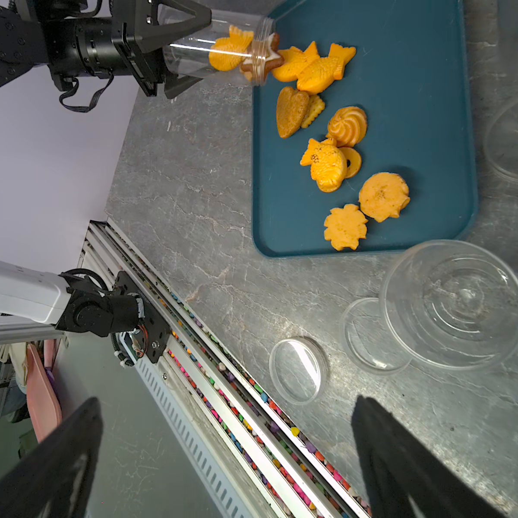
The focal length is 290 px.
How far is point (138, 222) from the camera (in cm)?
59.1
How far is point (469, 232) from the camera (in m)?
0.236
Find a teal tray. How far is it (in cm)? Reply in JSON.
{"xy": [415, 112], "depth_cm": 26.8}
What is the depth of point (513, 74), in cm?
22.6
